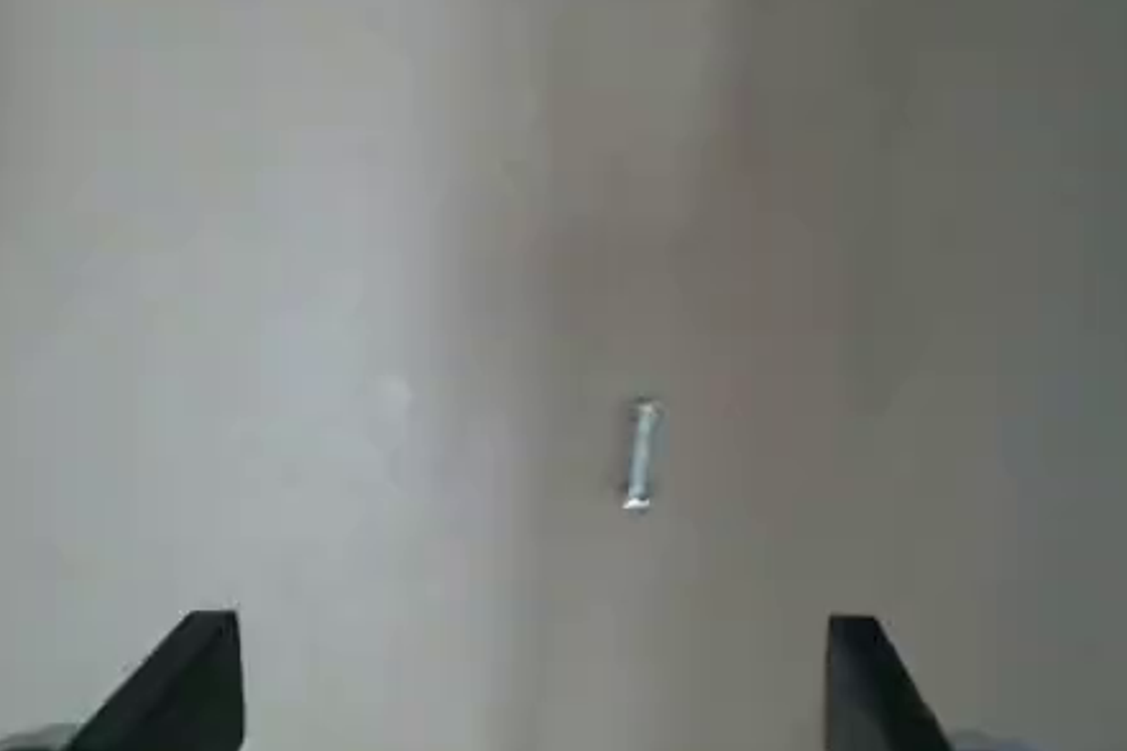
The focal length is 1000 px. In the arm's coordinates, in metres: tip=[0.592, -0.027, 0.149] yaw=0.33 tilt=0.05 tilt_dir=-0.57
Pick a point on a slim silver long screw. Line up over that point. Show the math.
Slim silver long screw: pixel (645, 455)
Going straight down, the gripper lands at: (559, 389)
Gap right in the picture: about 0.027 m
Gap up in the picture: about -0.022 m
Picture right, in the arm's axes = (cos(yaw), sin(yaw)) = (cos(0.33), sin(0.33)) = (0.946, 0.324)
Picture up, in the arm's axes = (-sin(yaw), cos(yaw)) = (-0.324, 0.946)
Move = gap right * picture right + gap up * picture up = 0.027 * (0.946, 0.324) + (-0.022) * (-0.324, 0.946) = (0.033, -0.012) m
Target = tip + move = (0.592, -0.027) + (0.033, -0.012) = (0.625, -0.039) m
Length of the move = sqrt(0.033^2 + (-0.012)^2) = 0.035 m
Lined up before the move (within 0.02 m)? 0.035 >= 0.02, so no
